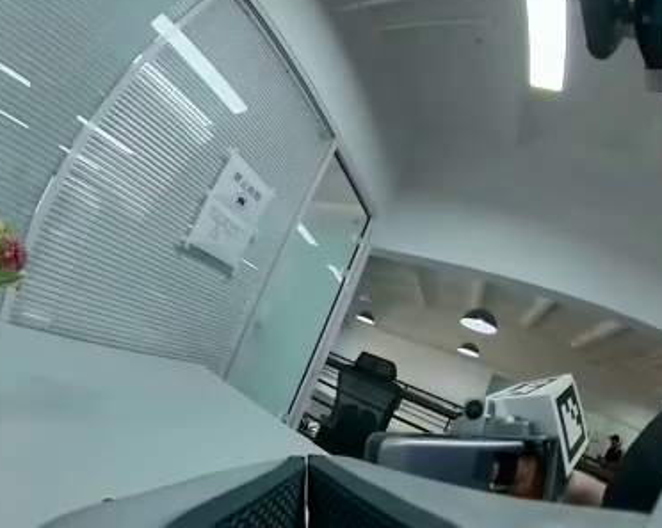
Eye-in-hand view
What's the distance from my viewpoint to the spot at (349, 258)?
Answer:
About 247.5 centimeters.
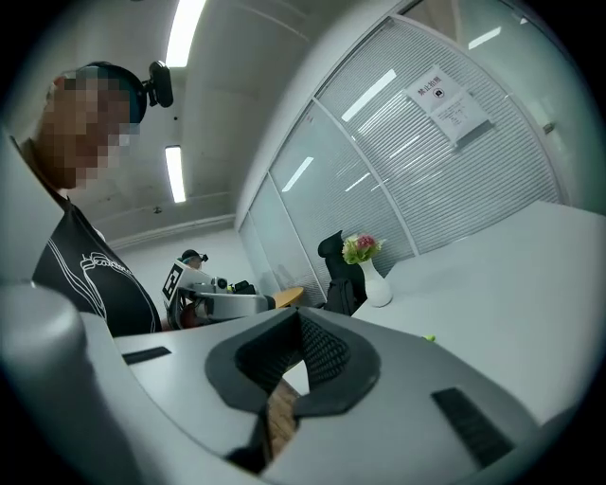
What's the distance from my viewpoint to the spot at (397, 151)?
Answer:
About 77.3 centimeters.
